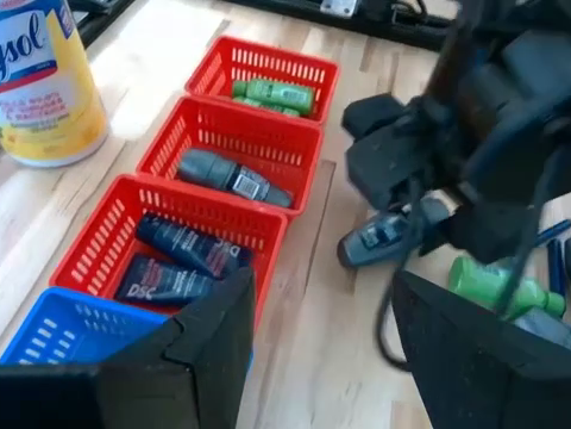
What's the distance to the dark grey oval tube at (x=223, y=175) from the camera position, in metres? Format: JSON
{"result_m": 0.352}
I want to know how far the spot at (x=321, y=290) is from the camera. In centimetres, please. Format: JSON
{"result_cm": 35.4}
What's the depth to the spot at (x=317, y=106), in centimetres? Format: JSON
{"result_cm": 48.0}
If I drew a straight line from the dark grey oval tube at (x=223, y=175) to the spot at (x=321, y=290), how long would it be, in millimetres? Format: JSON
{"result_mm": 138}
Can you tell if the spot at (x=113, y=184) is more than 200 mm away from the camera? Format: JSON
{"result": true}
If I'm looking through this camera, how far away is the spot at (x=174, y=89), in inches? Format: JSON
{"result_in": 19.3}
